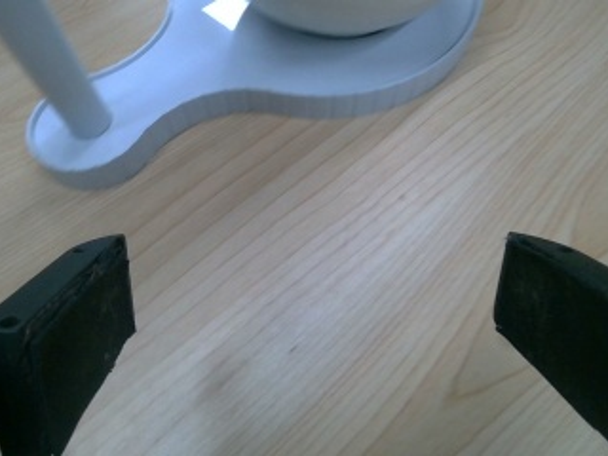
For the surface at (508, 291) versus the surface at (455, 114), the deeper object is the surface at (455, 114).
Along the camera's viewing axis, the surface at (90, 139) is 7.0 in out.
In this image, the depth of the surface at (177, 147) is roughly 7.6 in.
